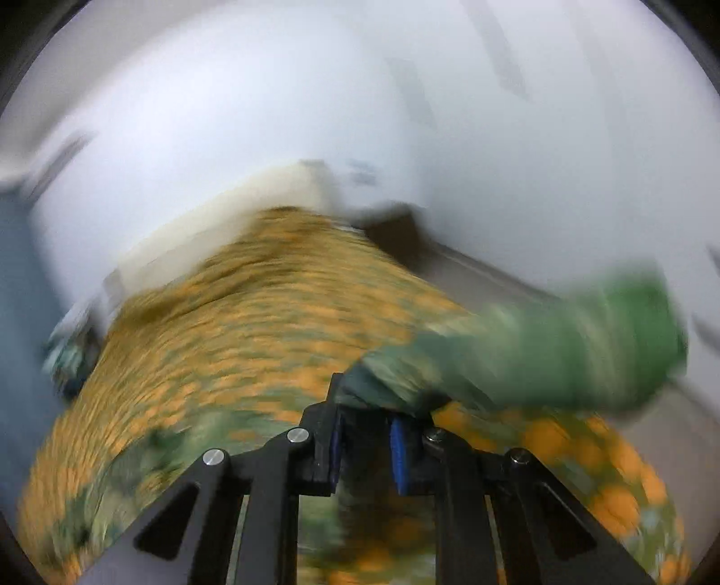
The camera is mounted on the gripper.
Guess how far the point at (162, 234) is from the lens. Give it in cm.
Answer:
136.6 cm
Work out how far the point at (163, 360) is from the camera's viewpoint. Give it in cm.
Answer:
74.9 cm
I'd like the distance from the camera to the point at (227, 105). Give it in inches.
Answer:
45.4 in
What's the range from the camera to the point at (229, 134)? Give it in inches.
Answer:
50.0 in
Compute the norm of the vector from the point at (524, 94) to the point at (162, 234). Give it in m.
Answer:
1.993 m
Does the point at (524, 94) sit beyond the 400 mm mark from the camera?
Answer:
yes
